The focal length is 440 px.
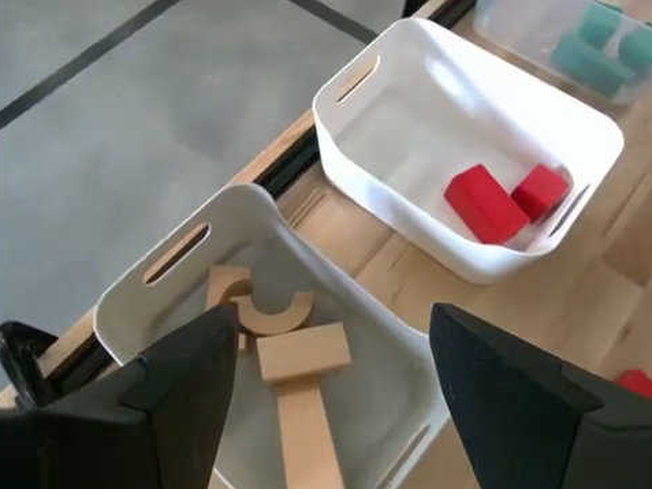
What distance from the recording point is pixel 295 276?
354 millimetres

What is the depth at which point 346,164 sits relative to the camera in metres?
0.348

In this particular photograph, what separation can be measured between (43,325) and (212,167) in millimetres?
707

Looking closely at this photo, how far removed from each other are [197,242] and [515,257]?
22.0 cm

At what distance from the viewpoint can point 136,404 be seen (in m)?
0.058

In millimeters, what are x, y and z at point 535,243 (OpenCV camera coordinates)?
(158, 0, 342)

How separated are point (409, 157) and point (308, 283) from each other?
151mm

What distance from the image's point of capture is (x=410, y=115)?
0.426 metres

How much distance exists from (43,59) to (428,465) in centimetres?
203.9

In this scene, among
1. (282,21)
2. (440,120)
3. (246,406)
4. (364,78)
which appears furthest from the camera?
(282,21)

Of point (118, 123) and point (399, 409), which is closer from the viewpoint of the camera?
point (399, 409)

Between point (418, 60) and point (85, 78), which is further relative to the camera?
point (85, 78)

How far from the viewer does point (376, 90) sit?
0.410m

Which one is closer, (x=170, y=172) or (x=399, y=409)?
(x=399, y=409)

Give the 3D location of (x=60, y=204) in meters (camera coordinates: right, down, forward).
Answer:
(-0.880, -0.134, 1.418)

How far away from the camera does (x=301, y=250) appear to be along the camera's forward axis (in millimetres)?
329

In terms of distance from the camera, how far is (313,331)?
0.311 meters

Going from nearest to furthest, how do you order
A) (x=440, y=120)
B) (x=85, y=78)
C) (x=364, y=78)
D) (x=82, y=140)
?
1. (x=364, y=78)
2. (x=440, y=120)
3. (x=82, y=140)
4. (x=85, y=78)

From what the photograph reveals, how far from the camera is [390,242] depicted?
1.228 feet

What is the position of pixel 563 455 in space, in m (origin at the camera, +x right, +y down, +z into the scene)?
(0.034, 0.030, 0.064)

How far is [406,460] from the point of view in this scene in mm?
243

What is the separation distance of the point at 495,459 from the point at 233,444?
0.262 m

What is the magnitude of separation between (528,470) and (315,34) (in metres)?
1.875
